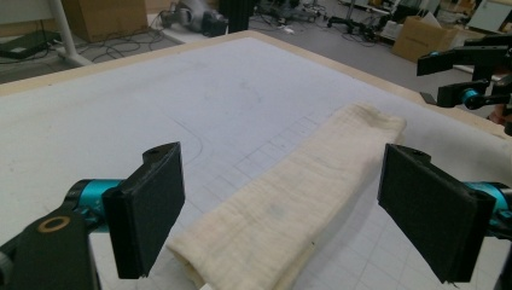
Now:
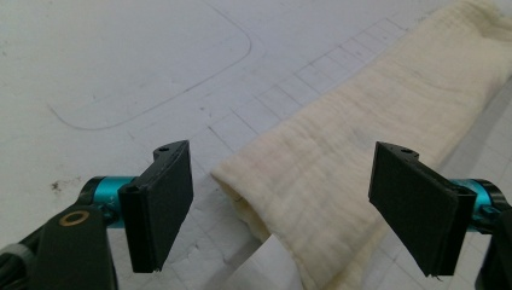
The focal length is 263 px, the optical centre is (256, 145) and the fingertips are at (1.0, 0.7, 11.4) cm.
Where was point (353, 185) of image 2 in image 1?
[268, 245]
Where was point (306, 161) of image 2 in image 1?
[235, 230]
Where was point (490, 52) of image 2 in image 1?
[374, 138]
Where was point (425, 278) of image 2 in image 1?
out of view
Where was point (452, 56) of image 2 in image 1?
[345, 143]
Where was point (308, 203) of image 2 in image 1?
[235, 260]
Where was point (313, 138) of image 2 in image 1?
[241, 213]
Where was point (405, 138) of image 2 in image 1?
[306, 207]
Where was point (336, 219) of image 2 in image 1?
[255, 269]
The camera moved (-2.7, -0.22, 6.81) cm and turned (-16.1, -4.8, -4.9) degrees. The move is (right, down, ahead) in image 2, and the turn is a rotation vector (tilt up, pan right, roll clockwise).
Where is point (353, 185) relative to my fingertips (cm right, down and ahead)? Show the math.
Match in image 1: (268, 245)
Lens distortion: small
Without the rotation = (268, 245) rotated by (16.1, 4.8, 4.9) degrees = (284, 169)
Disparity in x = 284 - 353 = -69 px
Pixels from centre = 284 - 256 = 28 px
Depth = (focal length * move right - pixels from centre * move ahead) / disparity = (263 * (-2.7) - 28 * 6.81) / (-69) = (-710.1 - 190.68) / (-69) = -900.78 / (-69) = 13.1 cm
Right of the camera = (x - centre x) * depth / focal length = (353 - 256) * 13.1 / 263 = 4.8 cm
Down from the camera = (y - centre y) * depth / focal length = (185 - 145) * 13.1 / 263 = 2.0 cm
Offset = (right, down, depth) - fingertips = (4.8, 2.0, 13.1) - (1.0, 0.7, 11.4) = (3.8, 1.3, 1.7) cm
Between the fingers? maybe
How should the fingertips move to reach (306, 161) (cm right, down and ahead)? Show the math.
Match in image 1: (235, 230)
Lens distortion: small
Without the rotation = (235, 230) rotated by (16.1, 4.8, 4.9) degrees = (254, 152)
Disparity in x = 254 - 306 = -52 px
Pixels from centre = 254 - 256 = -2 px
Depth = (focal length * move right - pixels from centre * move ahead) / disparity = (263 * (-2.7) - (-2) * 6.81) / (-52) = (-710.1 - (-13.62)) / (-52) = -696.48 / (-52) = 13.4 cm
Right of the camera = (x - centre x) * depth / focal length = (306 - 256) * 13.4 / 263 = 2.5 cm
Down from the camera = (y - centre y) * depth / focal length = (161 - 145) * 13.4 / 263 = 0.8 cm
Offset = (right, down, depth) - fingertips = (2.5, 0.8, 13.4) - (1.0, 0.7, 11.4) = (1.5, 0.1, 2.0) cm
Between the fingers? no
